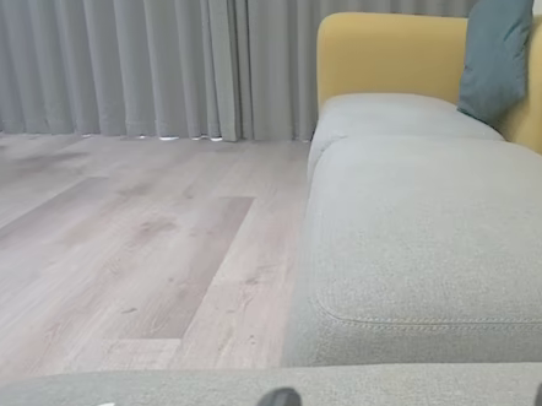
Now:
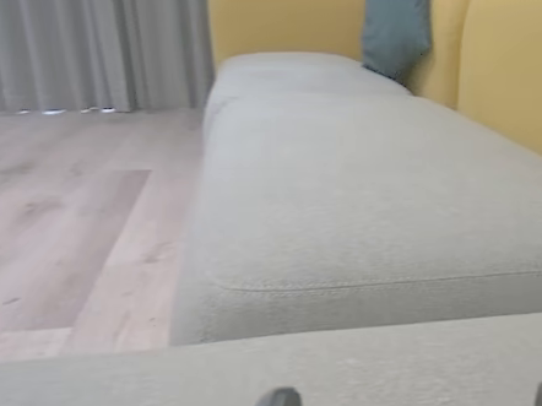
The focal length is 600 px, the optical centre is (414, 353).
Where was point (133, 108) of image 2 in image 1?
[239, 138]
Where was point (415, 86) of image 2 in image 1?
[508, 132]
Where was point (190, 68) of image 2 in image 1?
[295, 103]
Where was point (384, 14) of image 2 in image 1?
[483, 62]
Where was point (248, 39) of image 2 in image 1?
[352, 80]
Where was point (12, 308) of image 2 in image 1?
[129, 317]
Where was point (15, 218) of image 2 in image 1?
[133, 235]
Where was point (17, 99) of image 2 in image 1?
[137, 125]
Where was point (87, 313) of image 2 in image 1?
[194, 327]
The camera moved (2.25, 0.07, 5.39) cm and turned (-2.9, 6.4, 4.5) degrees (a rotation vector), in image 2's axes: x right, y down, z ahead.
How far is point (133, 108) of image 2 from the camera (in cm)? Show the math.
In image 1: (239, 138)
Lens distortion: small
Without the rotation = (239, 138) rotated by (2.9, -6.4, -4.5) degrees = (140, 111)
Disparity in x = 140 - 133 = 7 px, too small to triangulate
Depth by eye ~ 322.3 cm
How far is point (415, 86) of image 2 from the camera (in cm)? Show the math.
In image 1: (508, 132)
Lens distortion: small
Without the rotation = (508, 132) rotated by (2.9, -6.4, -4.5) degrees = (423, 95)
Disparity in y = 95 - 86 = 9 px, too small to triangulate
Depth by eye ~ 176.7 cm
